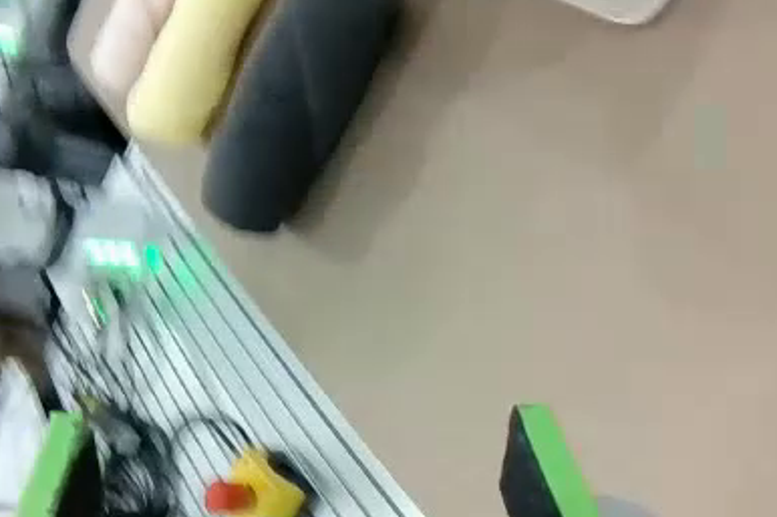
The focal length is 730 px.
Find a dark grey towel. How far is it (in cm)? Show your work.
Pixel: (323, 41)
Opposite edges: (245, 67), (348, 118)
Size in pixels = √((348 − 245)² + (118 − 67)²) = 115 px
Actual size ≈ 8.5 cm
Distance from the camera = focal length × actual size / size in pixels = 730 × 8.5 / 115 = 54.0 cm
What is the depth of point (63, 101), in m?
2.00
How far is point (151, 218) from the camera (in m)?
1.06
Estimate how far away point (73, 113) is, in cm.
203.8
